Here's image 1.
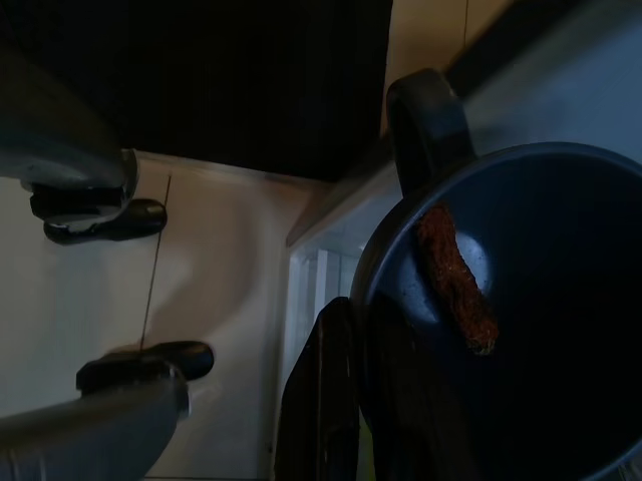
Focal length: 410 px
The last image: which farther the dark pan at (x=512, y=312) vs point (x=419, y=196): The dark pan at (x=512, y=312)
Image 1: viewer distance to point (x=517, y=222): 13.9 cm
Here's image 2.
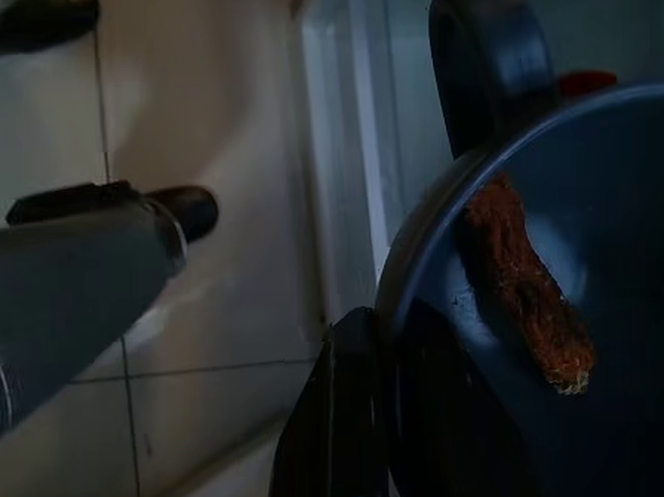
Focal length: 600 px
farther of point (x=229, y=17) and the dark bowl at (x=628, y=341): Point (x=229, y=17)
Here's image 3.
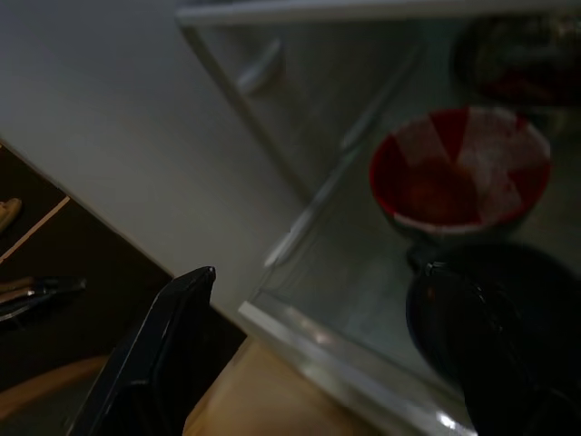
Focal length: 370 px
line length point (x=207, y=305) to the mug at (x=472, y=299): 6.6 cm
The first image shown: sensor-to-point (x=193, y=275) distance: 69.2 cm
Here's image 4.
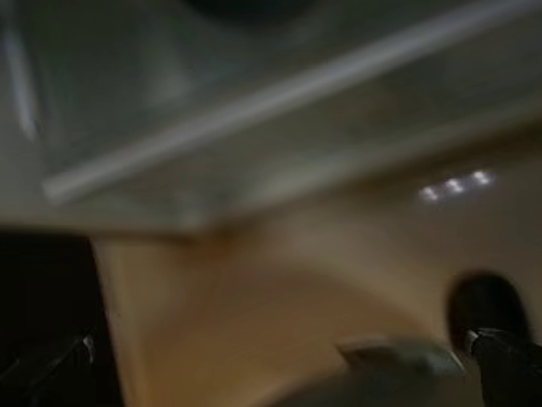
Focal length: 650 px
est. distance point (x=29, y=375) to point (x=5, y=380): 0.3 cm
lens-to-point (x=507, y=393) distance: 10.1 cm
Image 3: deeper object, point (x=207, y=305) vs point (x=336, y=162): Point (x=336, y=162)
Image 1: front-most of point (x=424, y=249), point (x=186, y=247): Point (x=424, y=249)
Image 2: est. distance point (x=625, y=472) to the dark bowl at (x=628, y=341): 2.8 cm
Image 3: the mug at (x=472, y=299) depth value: 8.2 cm
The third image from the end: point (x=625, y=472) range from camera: 13.1 cm
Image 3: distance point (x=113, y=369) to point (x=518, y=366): 7.5 cm
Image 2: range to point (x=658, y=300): 13.8 cm
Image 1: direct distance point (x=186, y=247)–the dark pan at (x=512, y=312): 62.5 cm
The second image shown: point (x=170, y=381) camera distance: 68.4 cm
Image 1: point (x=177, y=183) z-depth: 71.3 cm
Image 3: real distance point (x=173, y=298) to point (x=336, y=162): 33.3 cm
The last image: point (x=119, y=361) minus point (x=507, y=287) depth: 13.2 cm
